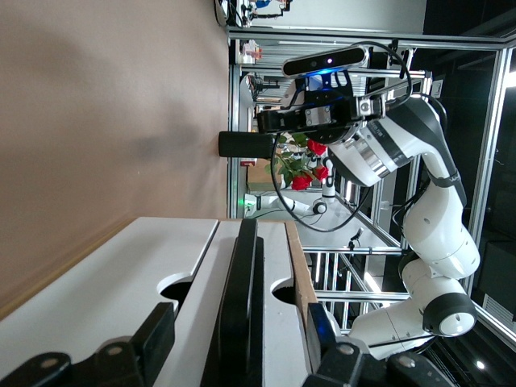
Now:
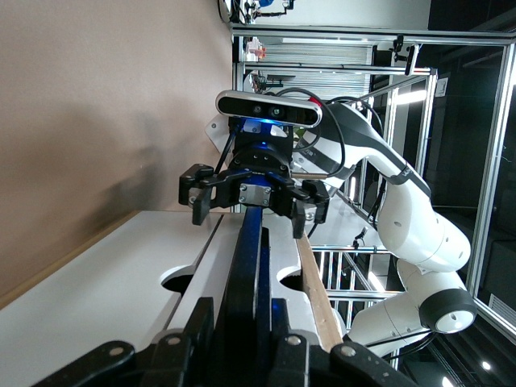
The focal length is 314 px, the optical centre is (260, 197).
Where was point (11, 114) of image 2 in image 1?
[13, 124]
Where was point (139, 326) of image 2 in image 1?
hidden
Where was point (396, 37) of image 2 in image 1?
[391, 41]
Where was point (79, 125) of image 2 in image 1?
[78, 133]
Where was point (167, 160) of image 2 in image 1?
[164, 165]
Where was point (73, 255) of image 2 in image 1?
[73, 262]
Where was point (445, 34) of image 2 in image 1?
[439, 38]
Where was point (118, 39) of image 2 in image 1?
[117, 46]
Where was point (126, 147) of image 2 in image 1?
[125, 153]
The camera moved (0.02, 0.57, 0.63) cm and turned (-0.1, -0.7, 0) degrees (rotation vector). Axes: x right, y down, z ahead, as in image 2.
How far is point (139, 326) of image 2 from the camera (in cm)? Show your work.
In image 1: hidden, so can't triangulate
Depth ≈ 16.7 cm
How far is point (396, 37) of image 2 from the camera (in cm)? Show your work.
In image 1: (391, 41)
Lens distortion: small
Without the rotation = (391, 41) rotated by (0.1, 0.7, 0) degrees = (396, 40)
Shift in y = 40 - 37 = 3 px, too small to triangulate
Depth ≈ 125.5 cm
